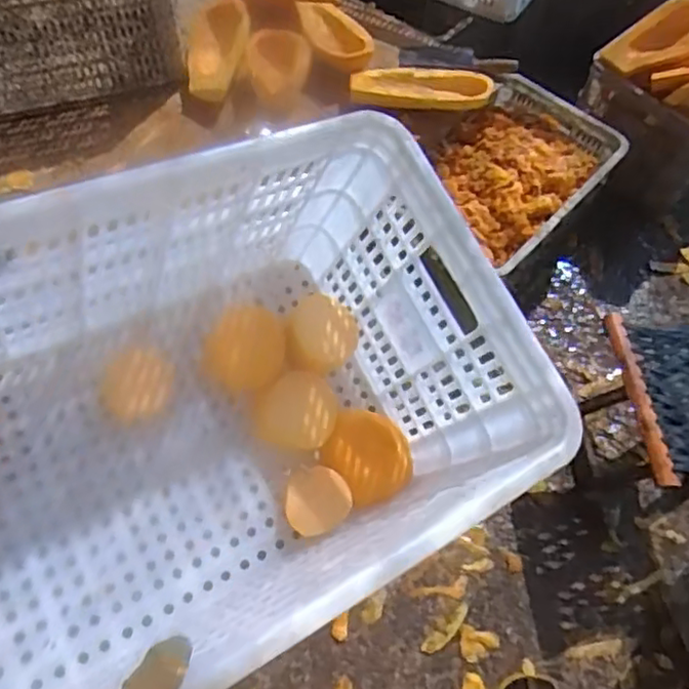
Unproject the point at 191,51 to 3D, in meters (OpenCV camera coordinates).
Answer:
(-0.318, -0.608, 1.322)

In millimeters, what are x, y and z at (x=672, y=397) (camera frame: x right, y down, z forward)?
(544, 85, 1145)

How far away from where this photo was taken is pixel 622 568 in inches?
50.98

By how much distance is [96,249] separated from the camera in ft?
1.85

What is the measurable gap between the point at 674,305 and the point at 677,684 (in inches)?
31.62

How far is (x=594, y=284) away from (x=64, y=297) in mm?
1248

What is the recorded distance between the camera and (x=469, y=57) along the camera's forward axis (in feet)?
4.70

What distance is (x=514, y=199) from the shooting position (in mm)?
1373

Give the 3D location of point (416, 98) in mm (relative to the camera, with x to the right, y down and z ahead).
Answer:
(151, -517, 1367)

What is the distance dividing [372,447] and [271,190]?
300 mm

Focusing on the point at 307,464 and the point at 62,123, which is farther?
the point at 62,123

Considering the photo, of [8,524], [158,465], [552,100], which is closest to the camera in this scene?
[8,524]

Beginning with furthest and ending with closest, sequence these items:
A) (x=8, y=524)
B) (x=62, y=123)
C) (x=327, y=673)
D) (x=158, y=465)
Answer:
(x=62, y=123) > (x=327, y=673) > (x=158, y=465) > (x=8, y=524)

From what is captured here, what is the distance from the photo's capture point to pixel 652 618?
124.8cm

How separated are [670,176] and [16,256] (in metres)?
1.52

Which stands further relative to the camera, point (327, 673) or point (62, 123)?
point (62, 123)

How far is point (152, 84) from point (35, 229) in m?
0.99

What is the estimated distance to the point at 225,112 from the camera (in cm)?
133.3

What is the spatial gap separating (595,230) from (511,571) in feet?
3.16

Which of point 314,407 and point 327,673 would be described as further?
point 327,673

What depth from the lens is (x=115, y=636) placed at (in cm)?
64.7

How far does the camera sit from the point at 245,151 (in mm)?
540

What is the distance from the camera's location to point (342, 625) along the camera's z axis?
1.20 m
